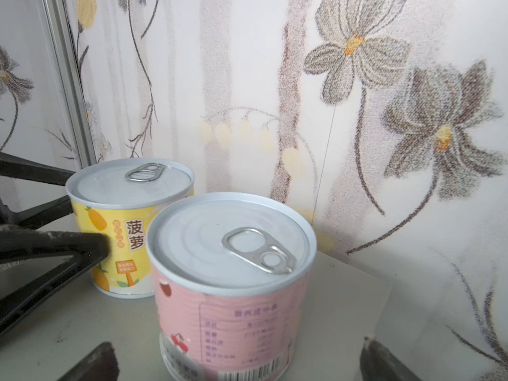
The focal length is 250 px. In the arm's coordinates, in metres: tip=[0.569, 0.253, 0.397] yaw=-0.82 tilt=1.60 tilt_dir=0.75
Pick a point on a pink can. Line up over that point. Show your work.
Pink can: at (231, 251)
Going straight down, the gripper lands at: (235, 357)
Gap right in the image ≈ -0.003 m
Gap up in the image ≈ 0.025 m
Image right, in the arm's axes = (cos(yaw), sin(yaw)) = (cos(-0.82), sin(-0.82)) = (0.682, -0.731)
Image up, in the arm's axes = (-sin(yaw), cos(yaw)) = (0.731, 0.682)
Move = gap right * image right + gap up * image up = -0.003 * (0.682, -0.731) + 0.025 * (0.731, 0.682) = (0.016, 0.019) m
Target = tip + move = (0.569, 0.253) + (0.016, 0.019) = (0.585, 0.272) m
Length of the move = sqrt(0.016^2 + 0.019^2) = 0.025 m
Lined up to begin with (within 0.02 m)? 0.025 >= 0.02, so no
